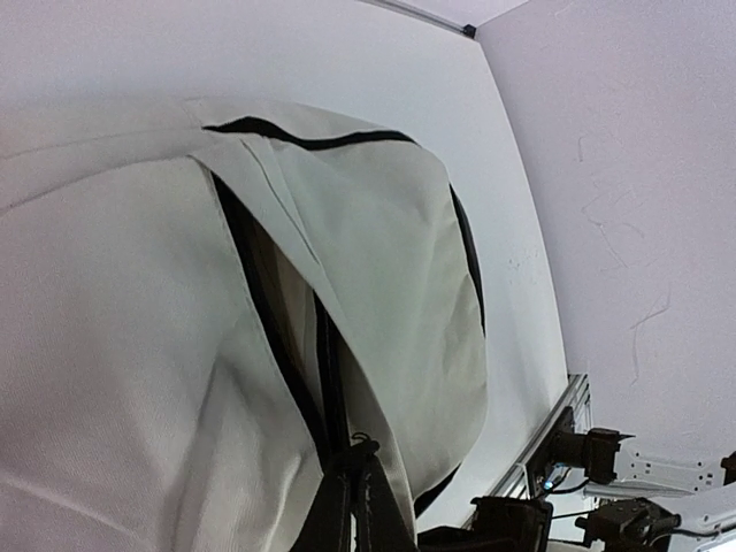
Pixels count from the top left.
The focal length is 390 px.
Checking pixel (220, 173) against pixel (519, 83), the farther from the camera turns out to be pixel (519, 83).
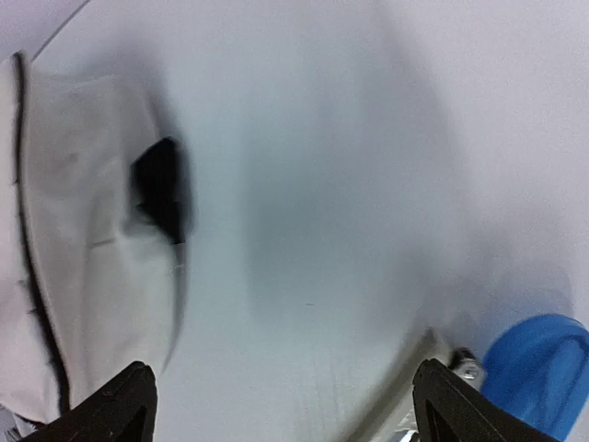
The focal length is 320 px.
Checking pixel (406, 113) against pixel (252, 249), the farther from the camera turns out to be pixel (252, 249).
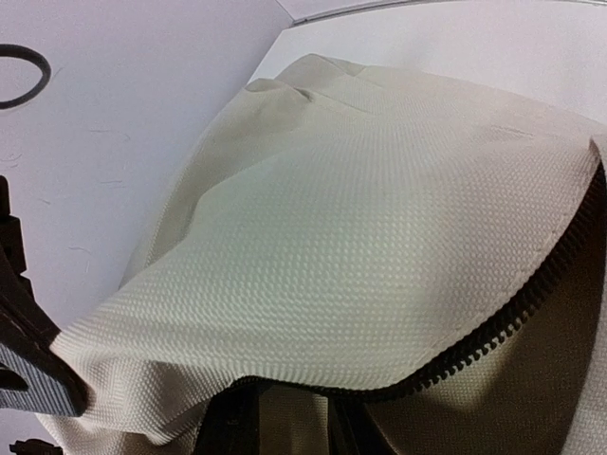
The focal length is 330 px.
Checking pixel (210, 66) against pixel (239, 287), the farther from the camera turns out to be pixel (210, 66).
